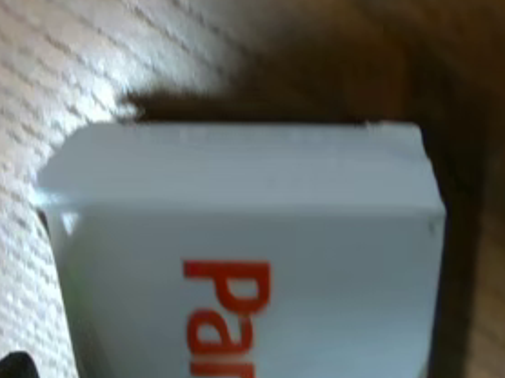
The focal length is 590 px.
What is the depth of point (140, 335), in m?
0.078
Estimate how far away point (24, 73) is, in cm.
9.5
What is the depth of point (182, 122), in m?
0.093
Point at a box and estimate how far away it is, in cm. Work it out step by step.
Pixel: (249, 235)
Edge pixels: (68, 315), (431, 315)
Apparent span = 431 - 68 = 363 px
Actual span ~ 4.7 cm
Distance = focal length * actual span / apparent span = 590 * 4.7 / 363 = 7.6 cm
